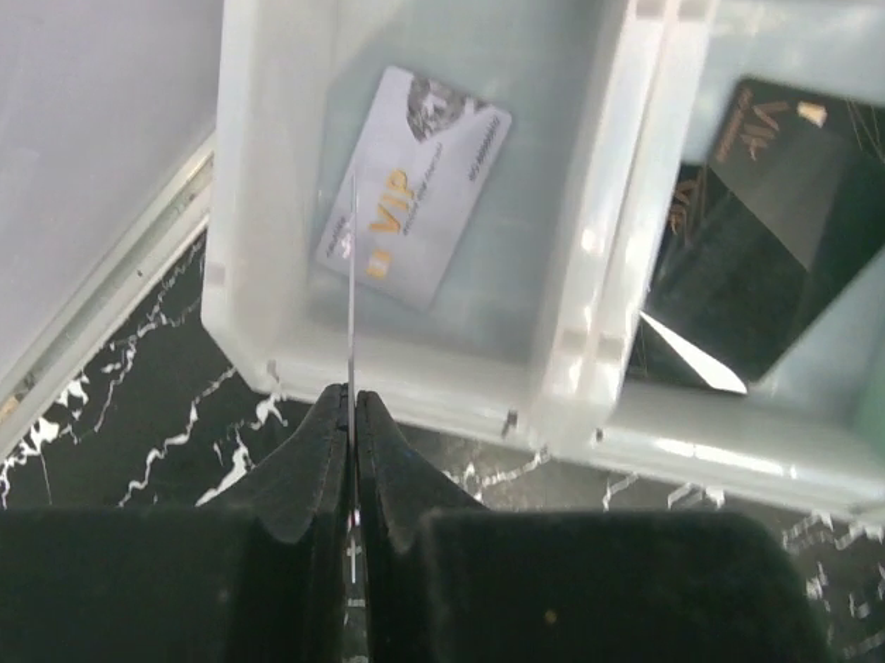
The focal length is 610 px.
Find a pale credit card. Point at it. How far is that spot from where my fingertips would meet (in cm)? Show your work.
Where the fingertips would meet: at (351, 403), depth ≈ 14.9 cm
Pale credit card: at (431, 135), depth ≈ 24.2 cm
Forward = object depth - fingertip depth = 24.2 - 14.9 = 9.3 cm
Right of the fingertips ≈ 3.1 cm
Down from the fingertips ≈ -9.5 cm
Total distance = √(forward² + right² + down²) = √(9.3² + 3.1² + (-9.5)²) = 13.7 cm
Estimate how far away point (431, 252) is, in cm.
25.3
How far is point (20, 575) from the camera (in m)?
0.031
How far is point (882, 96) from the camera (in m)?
0.202
